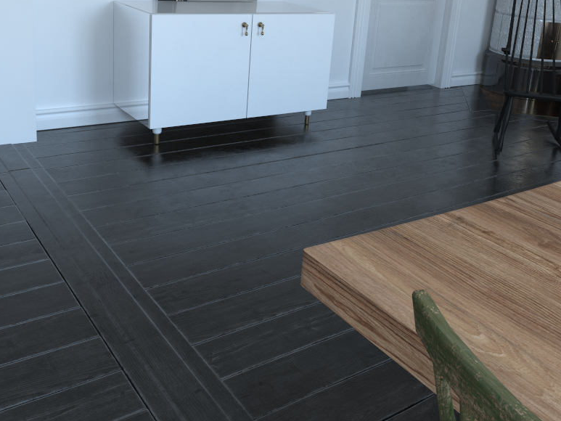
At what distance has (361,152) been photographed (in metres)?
3.68

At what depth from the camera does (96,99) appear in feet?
12.4

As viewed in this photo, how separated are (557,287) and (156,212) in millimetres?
2044

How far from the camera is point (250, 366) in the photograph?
1.90 metres

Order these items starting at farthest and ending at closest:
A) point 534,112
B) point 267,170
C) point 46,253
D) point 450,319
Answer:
point 534,112, point 267,170, point 46,253, point 450,319

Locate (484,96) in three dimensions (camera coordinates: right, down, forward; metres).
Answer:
(1.72, -0.96, 5.26)

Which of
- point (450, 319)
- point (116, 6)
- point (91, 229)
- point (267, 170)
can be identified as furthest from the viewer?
point (116, 6)

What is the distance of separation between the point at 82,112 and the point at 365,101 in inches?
83.0

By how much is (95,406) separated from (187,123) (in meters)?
2.05

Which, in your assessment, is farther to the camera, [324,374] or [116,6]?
[116,6]

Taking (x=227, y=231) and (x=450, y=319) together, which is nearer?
(x=450, y=319)

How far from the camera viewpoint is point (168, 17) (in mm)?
3224

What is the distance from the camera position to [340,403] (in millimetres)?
1790

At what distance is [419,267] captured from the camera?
0.99 meters

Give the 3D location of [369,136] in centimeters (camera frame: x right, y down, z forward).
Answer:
(56, -46, 397)

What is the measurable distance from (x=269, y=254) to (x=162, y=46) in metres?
1.40

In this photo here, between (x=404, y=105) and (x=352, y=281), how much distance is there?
13.2 ft

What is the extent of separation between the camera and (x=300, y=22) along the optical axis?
369cm

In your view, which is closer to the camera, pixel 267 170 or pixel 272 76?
pixel 267 170

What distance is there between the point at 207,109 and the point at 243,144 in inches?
11.4

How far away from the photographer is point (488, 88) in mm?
5450

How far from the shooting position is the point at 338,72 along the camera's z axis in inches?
186

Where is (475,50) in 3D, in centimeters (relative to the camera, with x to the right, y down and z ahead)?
(175, -142, 553)
